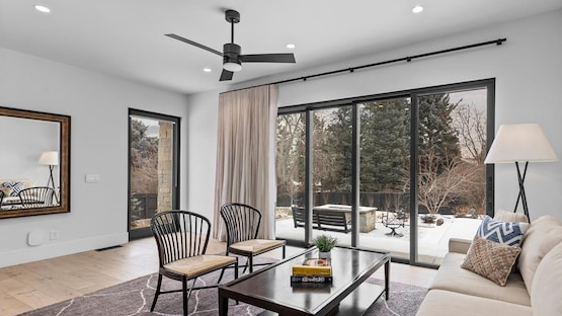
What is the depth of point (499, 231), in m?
2.203
